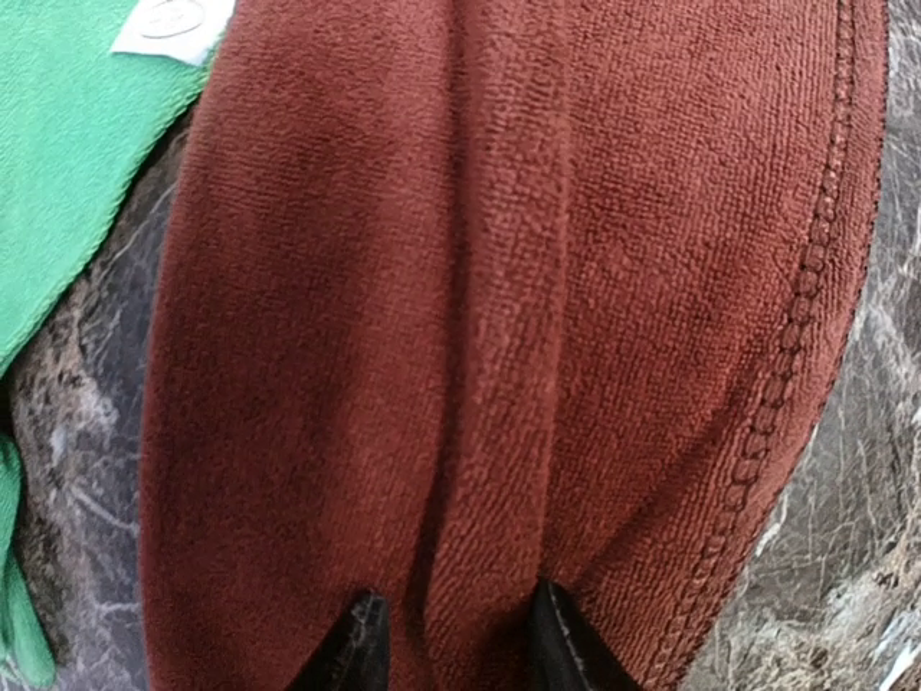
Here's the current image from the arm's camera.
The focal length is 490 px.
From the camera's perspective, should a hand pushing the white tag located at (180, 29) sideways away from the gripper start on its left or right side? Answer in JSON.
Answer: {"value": "right"}
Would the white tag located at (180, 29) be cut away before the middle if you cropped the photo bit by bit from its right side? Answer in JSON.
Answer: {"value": "no"}
